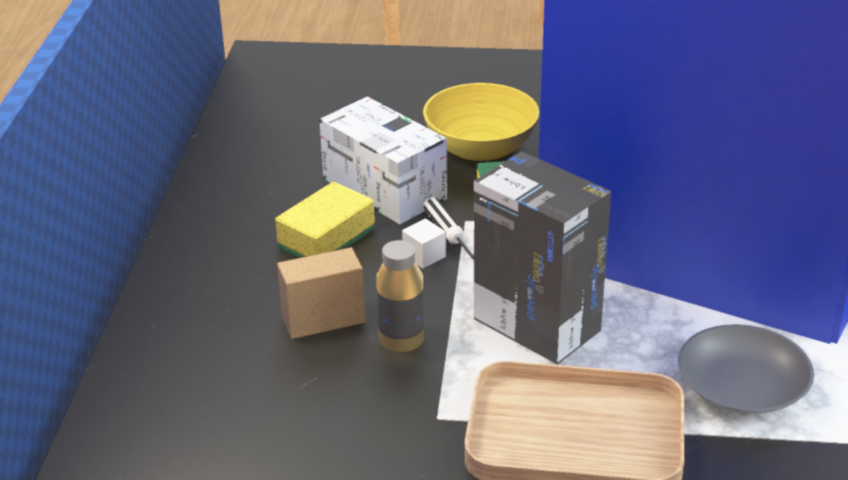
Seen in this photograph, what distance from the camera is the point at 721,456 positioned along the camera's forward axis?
47.79 inches

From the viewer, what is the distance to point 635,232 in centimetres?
137.5

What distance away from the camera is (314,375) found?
1310 mm

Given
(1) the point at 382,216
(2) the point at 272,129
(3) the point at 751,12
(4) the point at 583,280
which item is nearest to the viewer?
(3) the point at 751,12

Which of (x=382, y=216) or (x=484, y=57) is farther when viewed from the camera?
(x=484, y=57)

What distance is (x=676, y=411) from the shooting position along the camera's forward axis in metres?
1.25

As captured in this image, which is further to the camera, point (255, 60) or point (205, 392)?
point (255, 60)

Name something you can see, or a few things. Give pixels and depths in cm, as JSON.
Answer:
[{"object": "sponge", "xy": [325, 222], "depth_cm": 144.9}, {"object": "bowl", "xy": [481, 119], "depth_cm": 166.8}]

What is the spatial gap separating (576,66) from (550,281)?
20.5 centimetres

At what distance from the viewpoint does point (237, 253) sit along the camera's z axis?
4.830 feet

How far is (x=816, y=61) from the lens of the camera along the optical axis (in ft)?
3.90

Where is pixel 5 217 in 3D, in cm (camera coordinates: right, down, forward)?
(-34.6, -1.9, 116.3)

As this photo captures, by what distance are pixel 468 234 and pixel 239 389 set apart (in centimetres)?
32.6

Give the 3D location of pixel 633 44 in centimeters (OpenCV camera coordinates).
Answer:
(18.9, -17.6, 126.7)

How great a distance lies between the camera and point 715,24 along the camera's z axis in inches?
47.91

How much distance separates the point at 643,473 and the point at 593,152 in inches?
12.74

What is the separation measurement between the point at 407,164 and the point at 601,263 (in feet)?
0.89

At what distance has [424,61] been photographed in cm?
181.4
